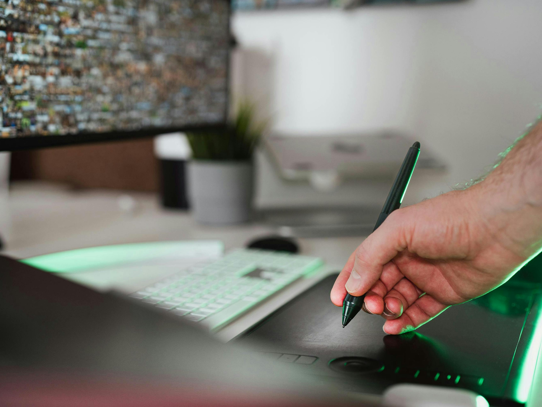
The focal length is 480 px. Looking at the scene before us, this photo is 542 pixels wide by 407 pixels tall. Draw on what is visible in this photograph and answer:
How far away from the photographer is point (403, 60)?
101cm

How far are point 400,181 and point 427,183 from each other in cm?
69

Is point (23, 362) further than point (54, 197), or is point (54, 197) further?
point (54, 197)

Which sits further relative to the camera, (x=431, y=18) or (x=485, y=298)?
(x=431, y=18)

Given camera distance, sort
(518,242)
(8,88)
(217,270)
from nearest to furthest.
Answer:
1. (518,242)
2. (8,88)
3. (217,270)

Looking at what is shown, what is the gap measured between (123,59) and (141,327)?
484 mm

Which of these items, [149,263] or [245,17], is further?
[245,17]

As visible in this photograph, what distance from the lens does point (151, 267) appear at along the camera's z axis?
625mm

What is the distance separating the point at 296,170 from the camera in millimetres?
812

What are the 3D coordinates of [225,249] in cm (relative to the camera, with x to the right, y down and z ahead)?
(-7, 7, 72)

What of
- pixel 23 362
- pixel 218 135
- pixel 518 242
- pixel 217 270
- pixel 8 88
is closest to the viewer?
pixel 23 362

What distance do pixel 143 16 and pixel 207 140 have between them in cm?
29

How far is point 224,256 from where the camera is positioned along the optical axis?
61cm

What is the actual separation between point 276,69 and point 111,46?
0.54 meters

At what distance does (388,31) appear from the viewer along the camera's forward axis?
39.5 inches

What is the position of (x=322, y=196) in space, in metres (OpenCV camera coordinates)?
(0.12, -0.02, 1.12)

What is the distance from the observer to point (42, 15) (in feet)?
1.61

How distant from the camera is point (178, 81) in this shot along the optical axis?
74 centimetres

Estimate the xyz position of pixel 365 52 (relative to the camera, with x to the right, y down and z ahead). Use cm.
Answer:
(20, -32, 102)

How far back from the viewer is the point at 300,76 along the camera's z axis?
42.3 inches

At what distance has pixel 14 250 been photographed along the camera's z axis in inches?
27.0

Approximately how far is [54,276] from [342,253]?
0.49 meters

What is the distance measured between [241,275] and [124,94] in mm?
289
